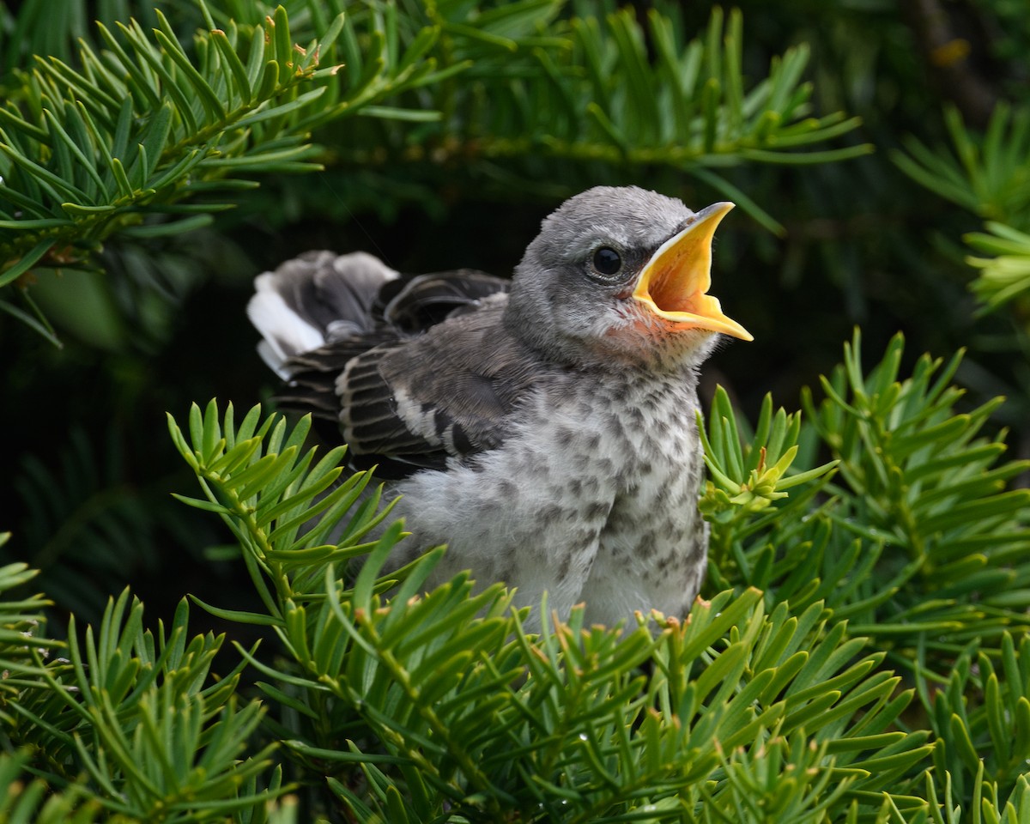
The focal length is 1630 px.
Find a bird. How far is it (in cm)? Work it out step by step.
Pixel: (527, 401)
Endpoints: (256, 285), (700, 470)
Apparent size = √((700 − 256)² + (470 − 285)²) = 481 px
Physical size ≈ 9.6 cm
Depth = focal length × physical size / apparent size = 1630 × 9.6 / 481 = 32.5 cm
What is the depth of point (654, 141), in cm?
32.8
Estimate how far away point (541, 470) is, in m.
0.307
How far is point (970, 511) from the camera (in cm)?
29.3
